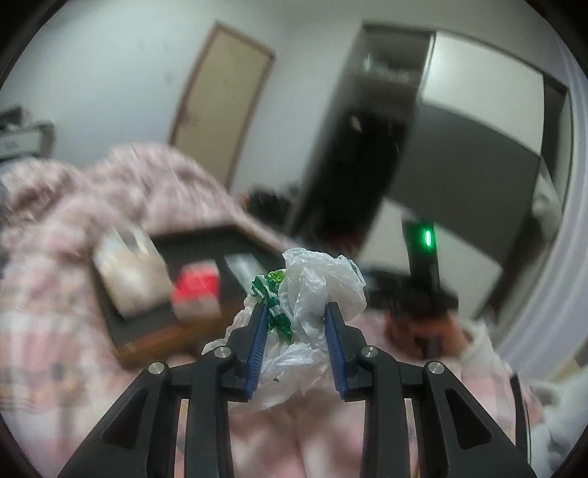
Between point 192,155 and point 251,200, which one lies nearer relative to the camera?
point 251,200

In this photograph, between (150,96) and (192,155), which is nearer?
(150,96)

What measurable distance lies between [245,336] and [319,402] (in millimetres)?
143

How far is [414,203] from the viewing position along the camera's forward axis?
3.186 ft

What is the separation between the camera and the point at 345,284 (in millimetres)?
127

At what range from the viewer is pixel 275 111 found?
216.1cm

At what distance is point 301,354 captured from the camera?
118 mm

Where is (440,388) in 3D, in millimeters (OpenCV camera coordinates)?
(49, 48, 54)

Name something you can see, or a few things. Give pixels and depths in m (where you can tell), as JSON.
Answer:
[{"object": "pink plaid quilt", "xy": [55, 257]}, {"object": "cardboard tray", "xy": [147, 342], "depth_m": 0.171}, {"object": "crumpled white plastic bag", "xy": [316, 287], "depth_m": 0.121}]

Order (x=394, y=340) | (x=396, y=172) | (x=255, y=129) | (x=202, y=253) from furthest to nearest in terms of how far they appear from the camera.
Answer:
(x=255, y=129), (x=396, y=172), (x=202, y=253), (x=394, y=340)

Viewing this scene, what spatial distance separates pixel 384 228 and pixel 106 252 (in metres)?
1.13

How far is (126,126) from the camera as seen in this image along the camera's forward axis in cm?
137.8

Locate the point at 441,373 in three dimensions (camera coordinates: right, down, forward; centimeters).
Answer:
(5.3, 4.6, 6.0)

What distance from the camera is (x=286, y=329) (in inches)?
4.79

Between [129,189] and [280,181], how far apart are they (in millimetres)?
1897

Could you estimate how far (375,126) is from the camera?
119.0cm

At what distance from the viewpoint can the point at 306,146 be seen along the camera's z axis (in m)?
1.99

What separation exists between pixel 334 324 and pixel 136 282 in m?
0.24
